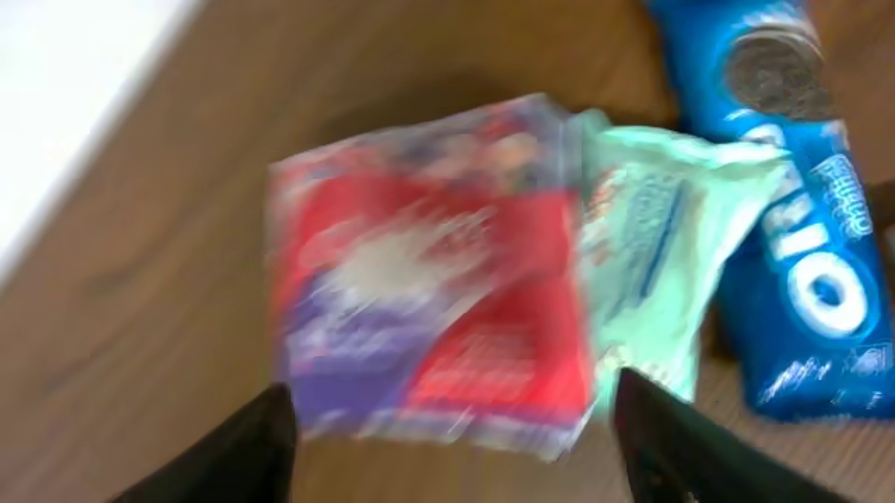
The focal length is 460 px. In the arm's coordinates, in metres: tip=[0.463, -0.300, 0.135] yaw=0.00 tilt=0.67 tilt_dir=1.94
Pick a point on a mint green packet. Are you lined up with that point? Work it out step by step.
Mint green packet: at (657, 238)
Spot straight below the gripper: (495, 386)
Offset right in the image ~ 0.061 m
Offset up in the image ~ 0.057 m
Image right, in the arm's axes = (cos(yaw), sin(yaw)) = (cos(0.00), sin(0.00)) = (1.000, 0.000)
Image up, in the arm's axes = (-sin(yaw), cos(yaw)) = (0.000, 1.000)
Move = offset right * image right + offset up * image up = 0.061 * (1.000, 0.000) + 0.057 * (0.000, 1.000) = (0.061, 0.057) m
Target = tip + move = (0.463, -0.300) + (0.061, 0.057) = (0.524, -0.243) m
Length of the move = sqrt(0.061**2 + 0.057**2) = 0.083 m
Lined up (within 0.02 m)? 0.083 >= 0.02, so no
